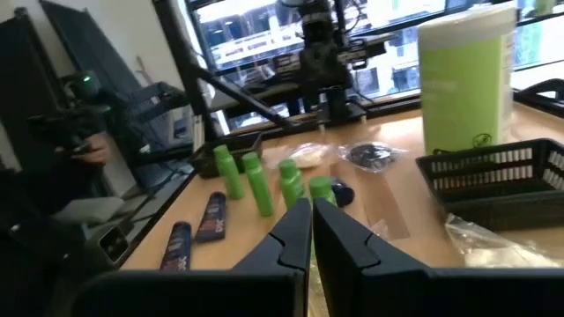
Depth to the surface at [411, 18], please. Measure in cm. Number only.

335.0

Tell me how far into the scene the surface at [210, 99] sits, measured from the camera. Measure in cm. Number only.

77.9

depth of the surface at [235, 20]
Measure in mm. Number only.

3495

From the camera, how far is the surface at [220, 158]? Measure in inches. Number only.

19.1

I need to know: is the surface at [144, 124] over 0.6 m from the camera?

yes

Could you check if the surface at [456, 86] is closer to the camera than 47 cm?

yes

